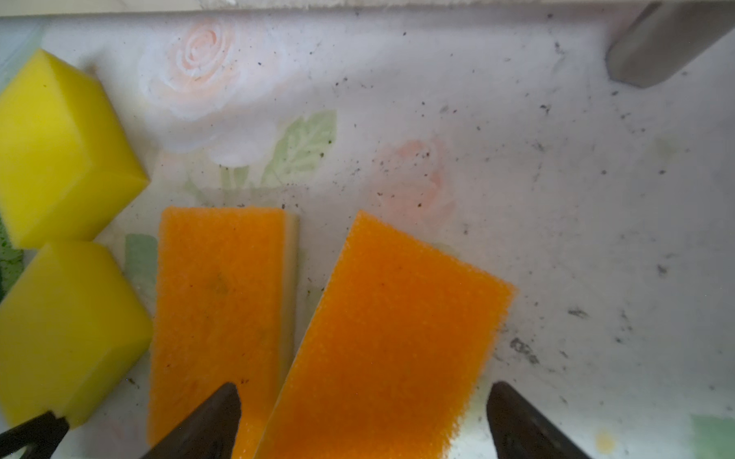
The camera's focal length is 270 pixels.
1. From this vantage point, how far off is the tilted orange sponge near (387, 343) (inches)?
4
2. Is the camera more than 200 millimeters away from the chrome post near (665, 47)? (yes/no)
No
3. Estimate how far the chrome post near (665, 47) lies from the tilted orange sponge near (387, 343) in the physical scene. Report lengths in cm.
14
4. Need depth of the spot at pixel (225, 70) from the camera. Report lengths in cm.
17
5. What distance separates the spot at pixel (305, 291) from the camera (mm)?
142
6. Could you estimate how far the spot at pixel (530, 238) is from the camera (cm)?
12
